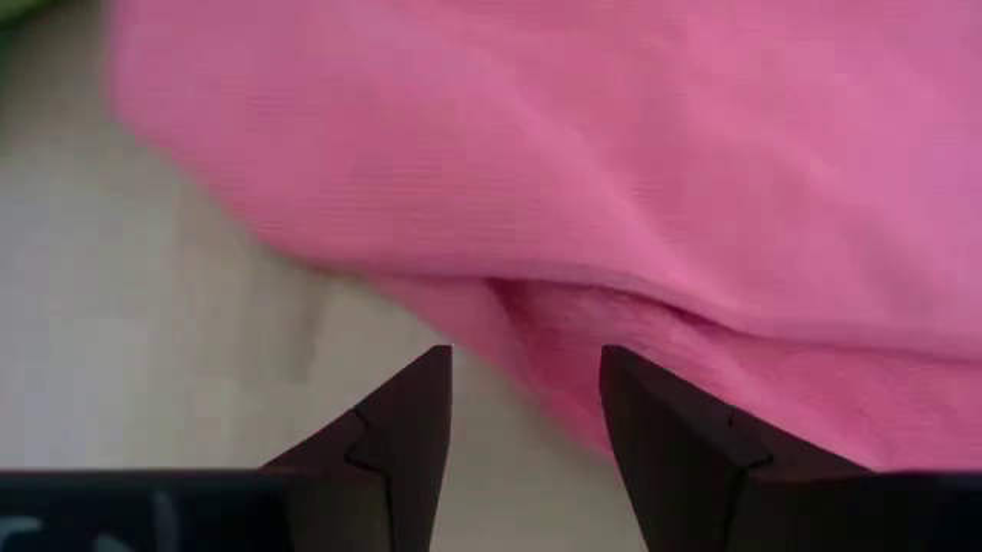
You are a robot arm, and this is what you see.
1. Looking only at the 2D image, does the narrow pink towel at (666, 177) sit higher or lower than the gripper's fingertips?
higher
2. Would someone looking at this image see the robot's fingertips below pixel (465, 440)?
no
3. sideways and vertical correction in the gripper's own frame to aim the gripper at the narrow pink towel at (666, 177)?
right: 40 millimeters, then up: 33 millimeters
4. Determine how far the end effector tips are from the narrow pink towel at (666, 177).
approx. 70 millimeters
